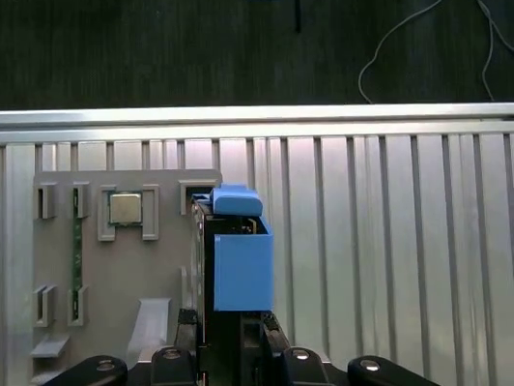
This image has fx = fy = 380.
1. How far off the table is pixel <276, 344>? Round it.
12 in
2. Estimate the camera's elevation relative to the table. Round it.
17 in
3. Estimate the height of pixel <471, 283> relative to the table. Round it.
0 in
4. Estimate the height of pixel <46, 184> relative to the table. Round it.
1 in
